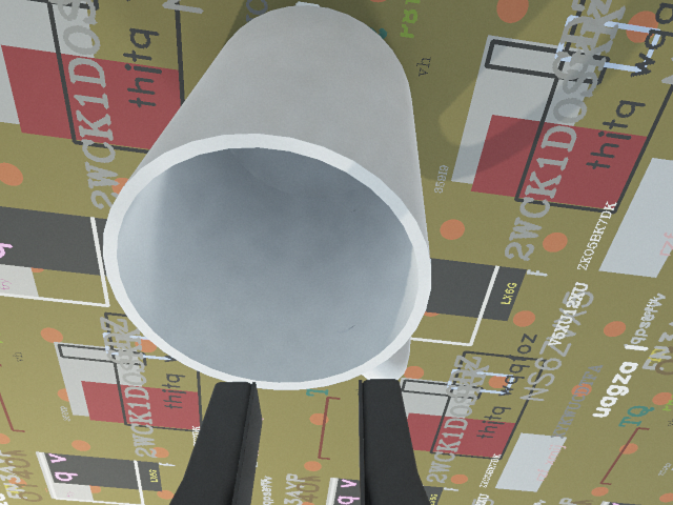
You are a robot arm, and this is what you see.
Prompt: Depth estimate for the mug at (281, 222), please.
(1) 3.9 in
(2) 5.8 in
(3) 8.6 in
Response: 3

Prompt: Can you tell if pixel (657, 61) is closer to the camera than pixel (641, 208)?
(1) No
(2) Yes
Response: 2

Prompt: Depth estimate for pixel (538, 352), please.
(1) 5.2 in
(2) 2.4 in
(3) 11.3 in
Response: 3

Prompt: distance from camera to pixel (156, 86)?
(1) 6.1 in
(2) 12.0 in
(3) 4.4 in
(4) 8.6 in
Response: 4

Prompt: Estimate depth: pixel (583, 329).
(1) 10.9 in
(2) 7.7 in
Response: 1

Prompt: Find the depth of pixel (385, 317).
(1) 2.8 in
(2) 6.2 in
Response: 2

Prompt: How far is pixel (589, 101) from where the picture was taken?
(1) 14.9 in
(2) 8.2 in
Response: 2

